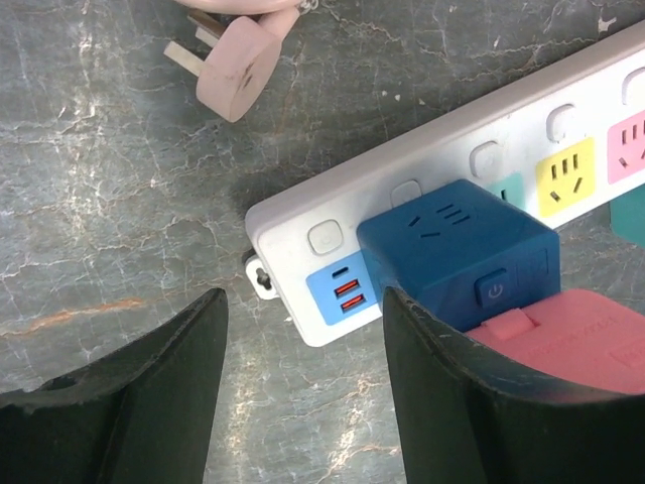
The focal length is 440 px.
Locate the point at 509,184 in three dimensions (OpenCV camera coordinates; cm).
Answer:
(9.1, -2.8, 21.5)

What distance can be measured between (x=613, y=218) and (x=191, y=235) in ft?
0.870

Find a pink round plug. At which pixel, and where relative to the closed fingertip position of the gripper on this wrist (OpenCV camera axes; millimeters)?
[232, 55], offset (-25, -84, 1)

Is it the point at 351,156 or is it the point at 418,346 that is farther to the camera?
the point at 351,156

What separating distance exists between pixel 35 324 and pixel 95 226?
0.199ft

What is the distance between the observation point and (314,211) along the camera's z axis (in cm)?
19.1

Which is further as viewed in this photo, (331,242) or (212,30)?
(331,242)

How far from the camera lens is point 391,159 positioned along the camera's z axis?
7.66 inches

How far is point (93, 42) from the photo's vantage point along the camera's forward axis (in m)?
0.165

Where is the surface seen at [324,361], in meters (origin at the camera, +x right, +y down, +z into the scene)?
(0.001, 0.075, 0.273)

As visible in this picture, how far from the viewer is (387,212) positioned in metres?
0.199

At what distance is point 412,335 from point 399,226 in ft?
0.284

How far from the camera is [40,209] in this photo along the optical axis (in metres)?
0.185

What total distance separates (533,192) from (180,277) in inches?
7.22

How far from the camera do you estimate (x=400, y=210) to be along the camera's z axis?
0.646 ft

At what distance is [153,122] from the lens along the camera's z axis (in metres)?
0.184

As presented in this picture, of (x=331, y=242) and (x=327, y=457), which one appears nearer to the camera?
(x=331, y=242)

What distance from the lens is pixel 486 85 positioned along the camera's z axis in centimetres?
22.3
